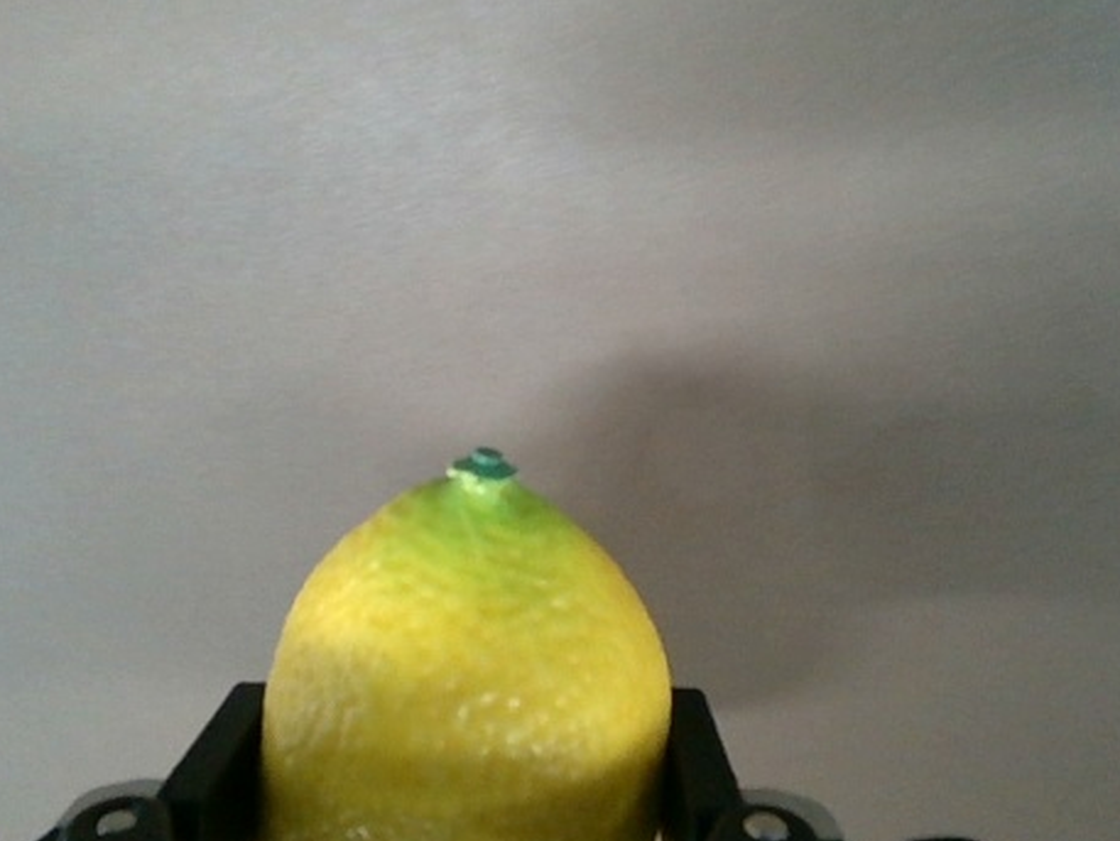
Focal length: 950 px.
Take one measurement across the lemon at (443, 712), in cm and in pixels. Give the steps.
True size ≈ 5.7 cm
Edges: (265, 712), (667, 712)
Apparent size = 667 - 265 = 402 px
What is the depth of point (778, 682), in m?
0.22
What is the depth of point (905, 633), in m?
0.21
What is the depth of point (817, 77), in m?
0.18
